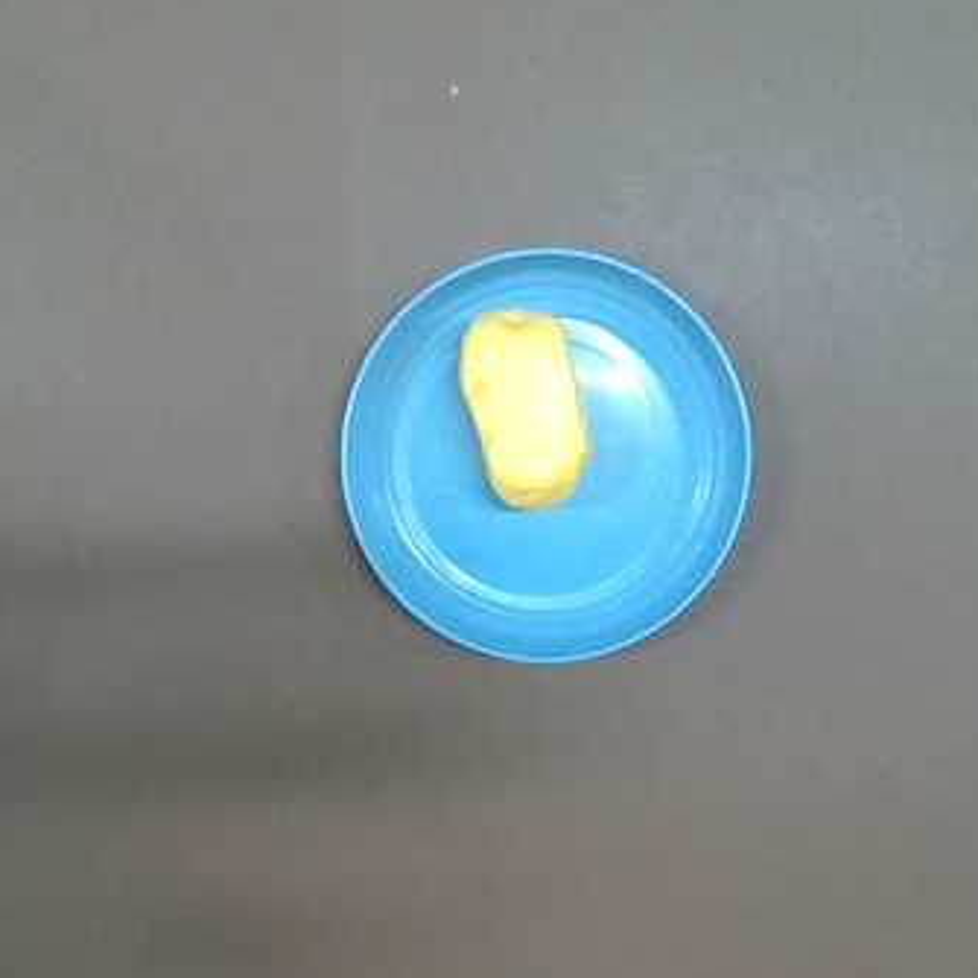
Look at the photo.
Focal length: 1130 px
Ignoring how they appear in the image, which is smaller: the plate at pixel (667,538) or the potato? the potato
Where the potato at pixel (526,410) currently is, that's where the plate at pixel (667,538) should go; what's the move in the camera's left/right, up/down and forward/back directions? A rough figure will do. left: 70 millimetres, up: 52 millimetres, back: 56 millimetres
